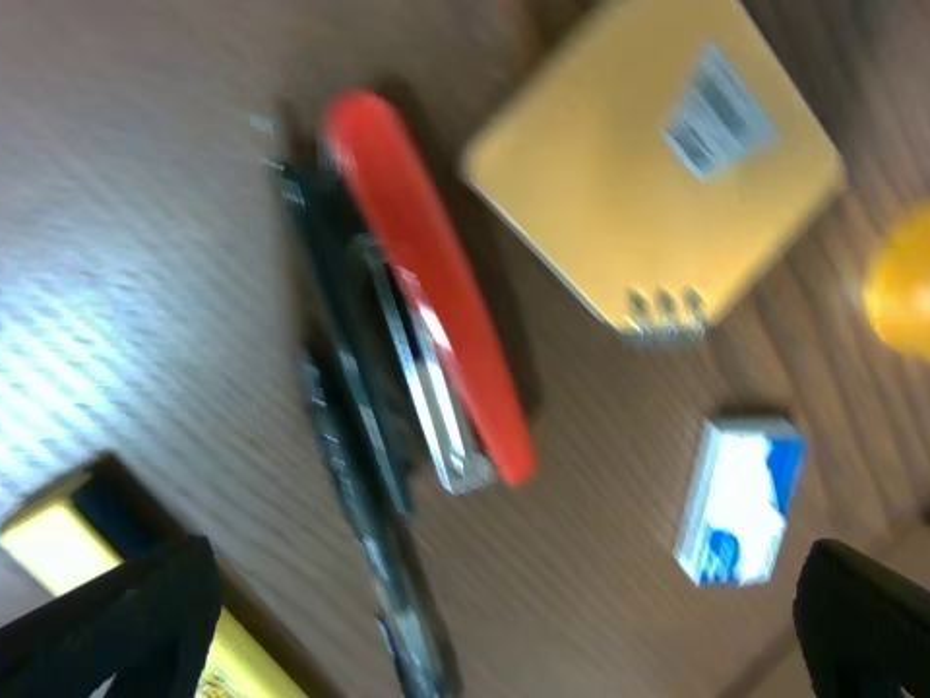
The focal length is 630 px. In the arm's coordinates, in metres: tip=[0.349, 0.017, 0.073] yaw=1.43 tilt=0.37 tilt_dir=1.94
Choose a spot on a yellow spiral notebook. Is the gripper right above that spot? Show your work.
Yellow spiral notebook: pixel (655, 163)
Spot straight below the gripper: (412, 414)
Error right in the picture ≈ 0.065 m
Error up in the picture ≈ 0.061 m
Picture right, in the arm's axes = (cos(yaw), sin(yaw)) = (cos(1.43), sin(1.43)) = (0.140, 0.990)
Picture up, in the arm's axes = (-sin(yaw), cos(yaw)) = (-0.990, 0.140)
Move = error right × picture right + error up × picture up = 0.065 × (0.140, 0.990) + 0.061 × (-0.990, 0.140) = (-0.051, 0.073) m
Target = tip + move = (0.349, 0.017) + (-0.051, 0.073) = (0.298, 0.090) m
Distance to move = √((-0.051)² + 0.073²) = 0.089 m
Lined up (within 0.02 m)? 0.089 ≥ 0.02, so no
